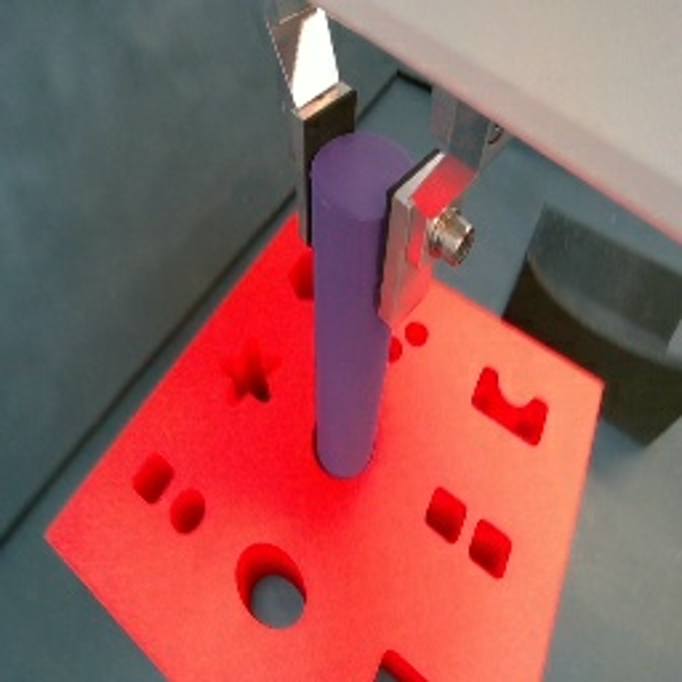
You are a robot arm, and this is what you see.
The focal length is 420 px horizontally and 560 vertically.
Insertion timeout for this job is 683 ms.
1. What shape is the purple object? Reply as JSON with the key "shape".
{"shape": "cylinder"}
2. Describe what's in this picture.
A metal gripper holds a purple cylinder upright at a hole in a red board that has cutouts of various shapes, with a dark curved block off to the side.
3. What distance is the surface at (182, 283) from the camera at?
Approx. 322 mm
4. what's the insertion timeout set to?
The insertion timeout is 683 ms.
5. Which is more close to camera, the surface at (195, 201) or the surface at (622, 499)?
The surface at (622, 499)
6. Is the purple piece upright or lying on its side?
upright
